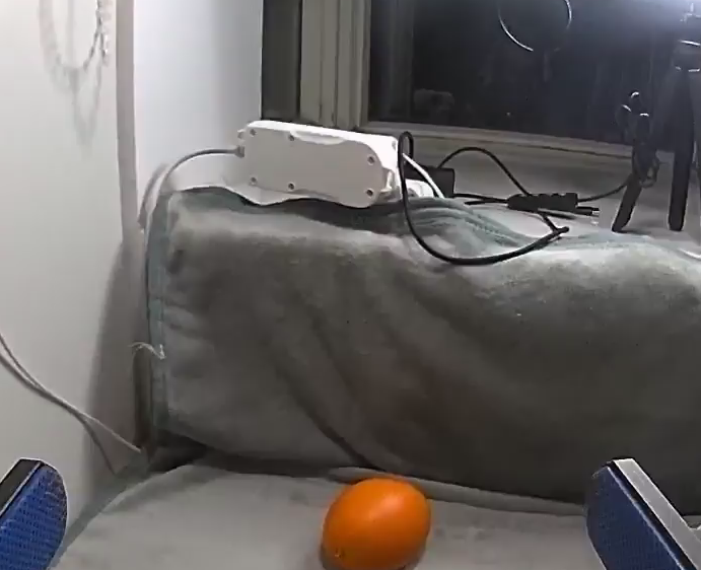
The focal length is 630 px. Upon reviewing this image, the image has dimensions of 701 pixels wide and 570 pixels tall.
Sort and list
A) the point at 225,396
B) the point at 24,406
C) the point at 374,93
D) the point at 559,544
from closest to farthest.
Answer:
the point at 24,406
the point at 559,544
the point at 225,396
the point at 374,93

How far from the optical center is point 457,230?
430 millimetres

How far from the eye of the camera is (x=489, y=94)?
1.162m

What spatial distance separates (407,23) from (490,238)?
2.753 feet

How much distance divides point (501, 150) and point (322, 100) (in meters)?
0.354

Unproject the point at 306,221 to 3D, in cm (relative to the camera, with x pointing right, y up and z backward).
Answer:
(-3.3, 4.9, -47.7)

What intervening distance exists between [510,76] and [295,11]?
429mm

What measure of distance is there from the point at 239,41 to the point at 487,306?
1.365 ft

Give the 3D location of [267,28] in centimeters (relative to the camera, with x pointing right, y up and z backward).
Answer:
(-14.0, 44.0, -100.3)

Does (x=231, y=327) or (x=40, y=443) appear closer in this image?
(x=40, y=443)

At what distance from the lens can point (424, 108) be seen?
1.191 metres

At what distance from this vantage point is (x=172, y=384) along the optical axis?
441 mm

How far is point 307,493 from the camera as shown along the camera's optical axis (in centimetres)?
46.5

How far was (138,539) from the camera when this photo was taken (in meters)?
0.399

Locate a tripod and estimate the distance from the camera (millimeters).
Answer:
(689, 56), 459 millimeters

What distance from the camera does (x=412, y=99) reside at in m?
1.189

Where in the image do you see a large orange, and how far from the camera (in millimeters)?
(375, 525), 373 millimeters

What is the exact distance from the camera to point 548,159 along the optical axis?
113.0 centimetres

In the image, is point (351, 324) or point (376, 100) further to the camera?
point (376, 100)

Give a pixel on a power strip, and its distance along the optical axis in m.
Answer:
[320, 163], 0.460 m
